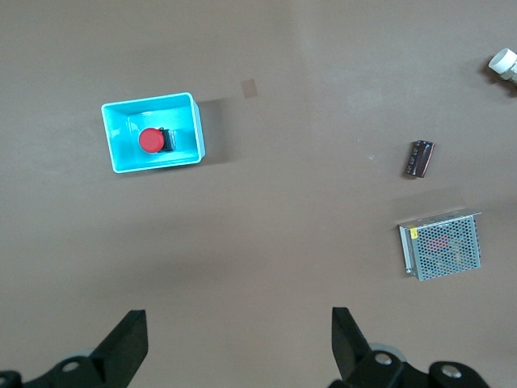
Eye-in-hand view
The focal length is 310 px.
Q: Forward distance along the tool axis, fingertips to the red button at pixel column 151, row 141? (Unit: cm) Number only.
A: 33
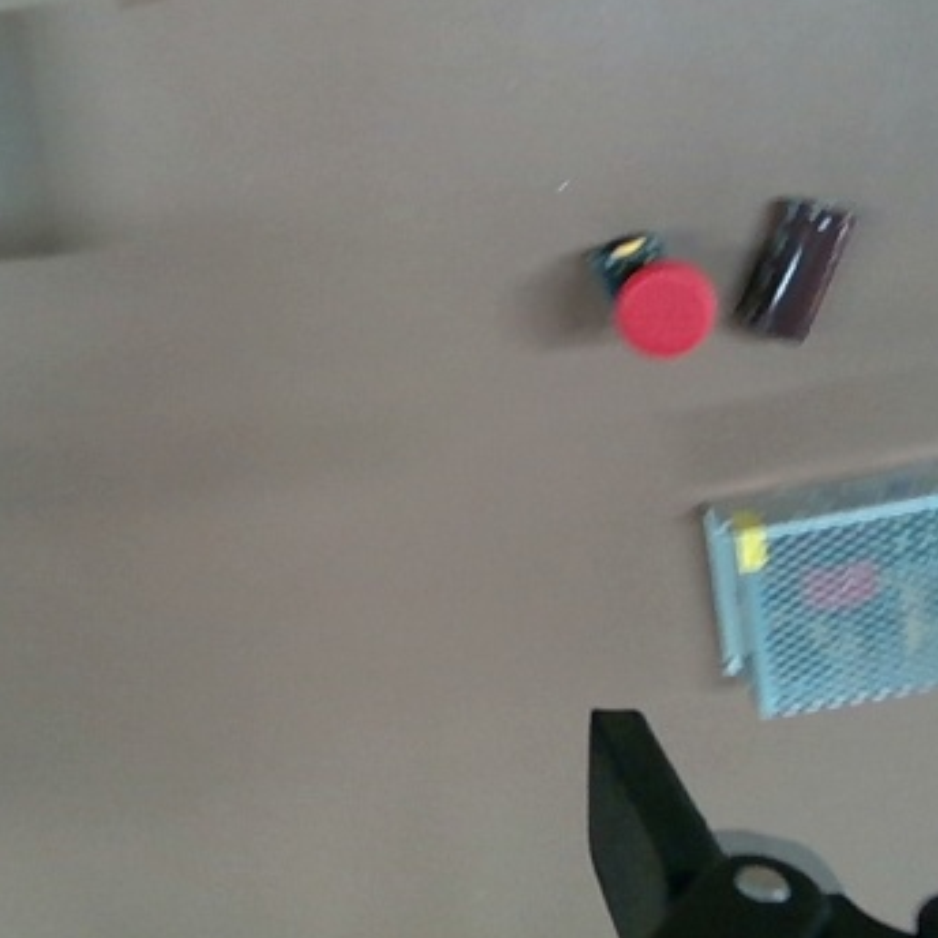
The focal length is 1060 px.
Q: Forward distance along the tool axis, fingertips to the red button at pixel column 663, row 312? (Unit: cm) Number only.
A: 26
